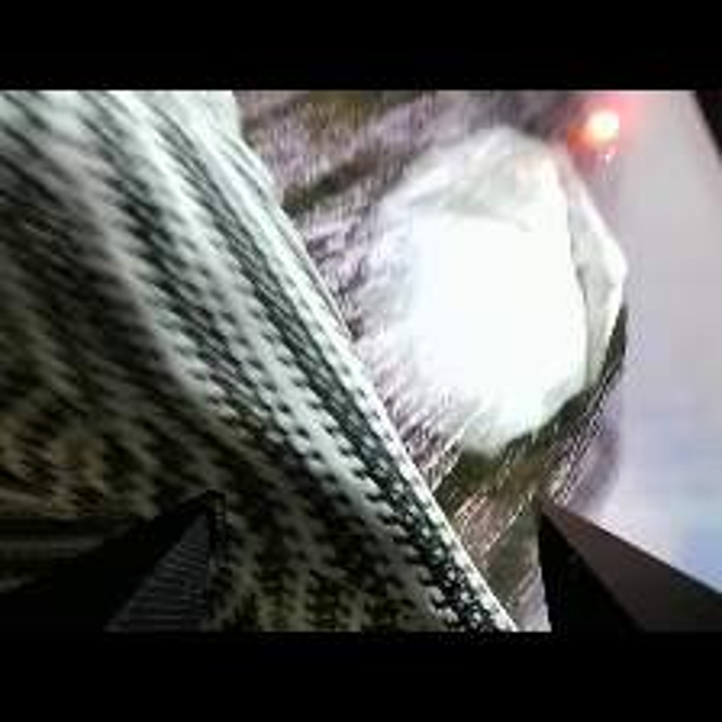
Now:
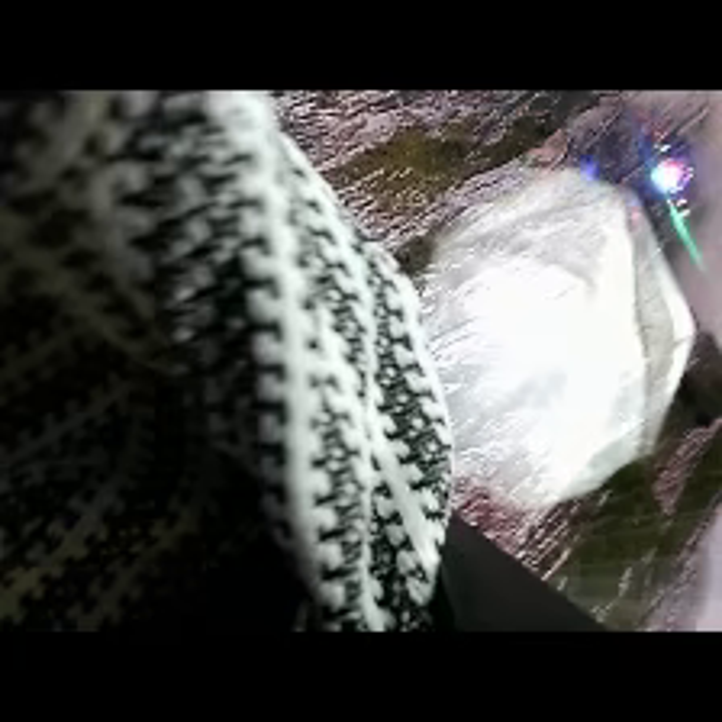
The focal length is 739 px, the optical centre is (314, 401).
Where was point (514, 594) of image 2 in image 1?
on the gripper
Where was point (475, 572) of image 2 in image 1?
on the gripper
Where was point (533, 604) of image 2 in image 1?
on the gripper
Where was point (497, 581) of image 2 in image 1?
on the gripper
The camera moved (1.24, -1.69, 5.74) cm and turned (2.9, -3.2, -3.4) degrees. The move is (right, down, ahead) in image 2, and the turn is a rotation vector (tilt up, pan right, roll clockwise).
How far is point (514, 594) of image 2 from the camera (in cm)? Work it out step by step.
In image 1: it moves with the camera, so can't triangulate
Depth by eye ≈ 11.7 cm
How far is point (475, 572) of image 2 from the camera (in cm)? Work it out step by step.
In image 1: it moves with the camera, so can't triangulate
Depth by eye ≈ 12.3 cm
